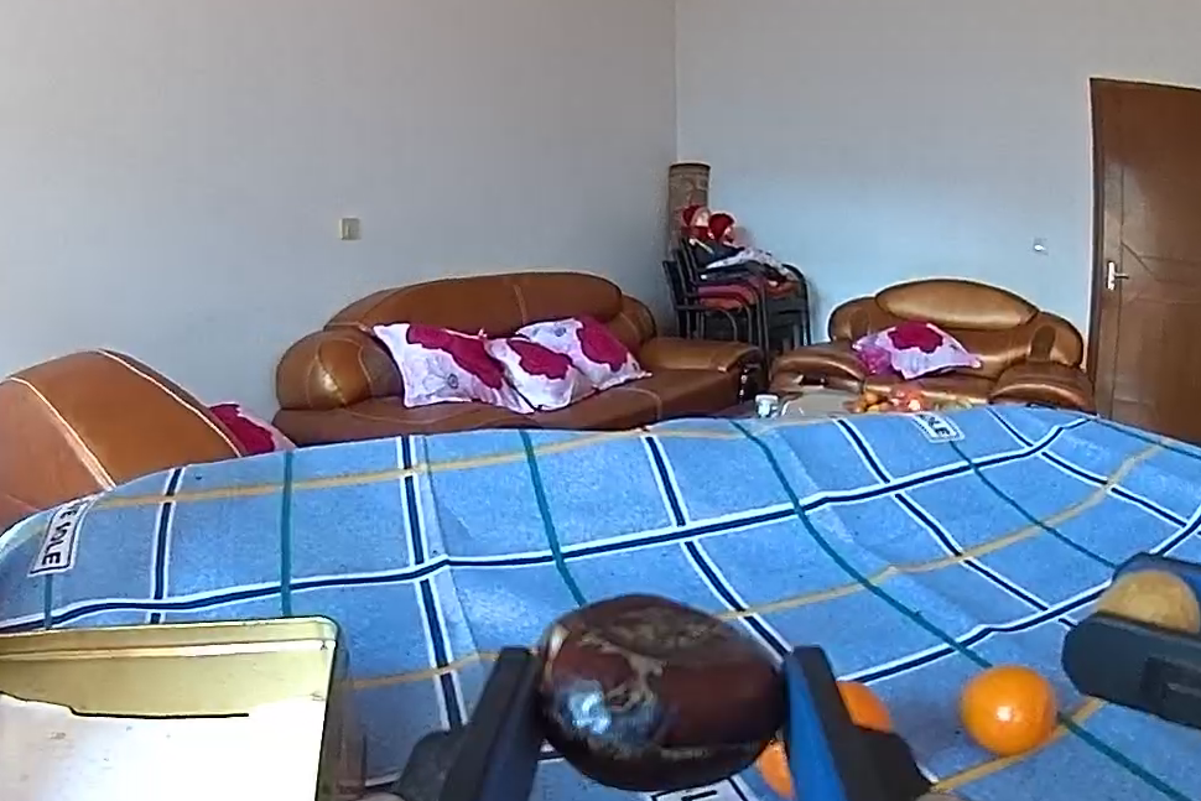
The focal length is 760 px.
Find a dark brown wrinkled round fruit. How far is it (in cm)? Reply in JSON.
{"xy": [656, 695], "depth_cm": 10.3}
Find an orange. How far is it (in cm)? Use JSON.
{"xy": [1007, 701], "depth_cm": 25.6}
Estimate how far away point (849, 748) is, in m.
0.089
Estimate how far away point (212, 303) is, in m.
2.261
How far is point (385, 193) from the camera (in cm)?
281.7
